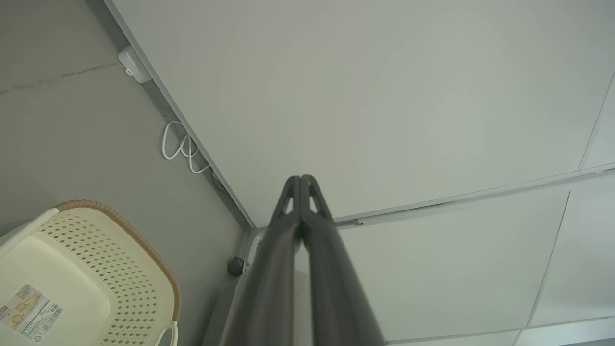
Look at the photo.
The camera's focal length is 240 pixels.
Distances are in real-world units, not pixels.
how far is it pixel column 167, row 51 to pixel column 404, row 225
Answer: 96.9 cm
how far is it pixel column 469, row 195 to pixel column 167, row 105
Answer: 107.8 cm
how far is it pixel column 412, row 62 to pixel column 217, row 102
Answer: 53.9 cm
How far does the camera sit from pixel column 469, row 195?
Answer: That's 82.6 cm.
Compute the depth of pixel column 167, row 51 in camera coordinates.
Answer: It's roughly 59.6 cm from the lens.
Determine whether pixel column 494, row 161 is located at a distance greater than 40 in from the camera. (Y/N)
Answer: N
